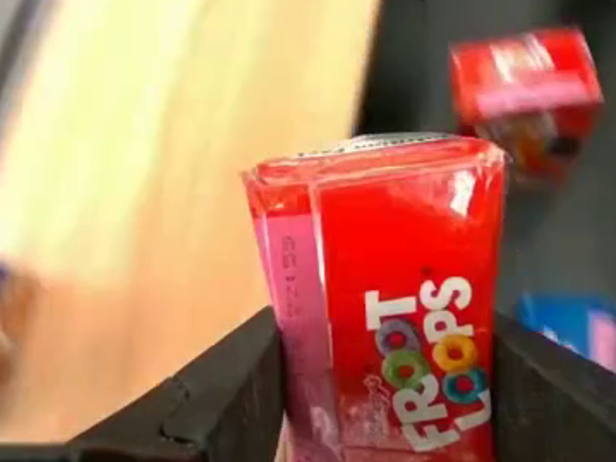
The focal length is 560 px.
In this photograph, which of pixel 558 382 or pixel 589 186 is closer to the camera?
pixel 558 382

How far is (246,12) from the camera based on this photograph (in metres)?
0.31

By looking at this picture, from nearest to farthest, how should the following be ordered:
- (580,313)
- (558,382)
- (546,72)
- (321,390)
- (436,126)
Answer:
(558,382) < (321,390) < (580,313) < (546,72) < (436,126)

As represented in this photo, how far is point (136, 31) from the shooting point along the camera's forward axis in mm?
318

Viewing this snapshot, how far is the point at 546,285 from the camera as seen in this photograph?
365mm

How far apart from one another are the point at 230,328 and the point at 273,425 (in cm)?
16.5

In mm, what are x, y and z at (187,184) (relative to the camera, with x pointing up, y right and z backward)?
(23, -60, -280)

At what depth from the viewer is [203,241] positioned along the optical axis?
269 millimetres

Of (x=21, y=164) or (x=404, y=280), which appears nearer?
(x=404, y=280)

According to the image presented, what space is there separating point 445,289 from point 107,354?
21.3 cm

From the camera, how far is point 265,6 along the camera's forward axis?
305mm

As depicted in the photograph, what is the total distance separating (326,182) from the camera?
8.9cm

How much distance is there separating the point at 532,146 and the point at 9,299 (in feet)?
0.95

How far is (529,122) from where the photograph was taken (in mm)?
297

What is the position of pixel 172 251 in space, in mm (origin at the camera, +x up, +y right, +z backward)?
(-10, -65, -271)

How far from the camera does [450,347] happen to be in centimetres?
9.0

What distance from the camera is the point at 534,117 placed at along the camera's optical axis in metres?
0.29

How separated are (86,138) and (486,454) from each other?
27.1 centimetres

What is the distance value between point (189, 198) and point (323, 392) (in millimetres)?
198

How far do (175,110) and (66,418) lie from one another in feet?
0.52

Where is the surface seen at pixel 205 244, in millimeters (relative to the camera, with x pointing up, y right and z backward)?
(-7, -49, -268)

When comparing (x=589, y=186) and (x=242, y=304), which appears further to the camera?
(x=589, y=186)

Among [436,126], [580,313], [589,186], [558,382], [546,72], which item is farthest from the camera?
[436,126]
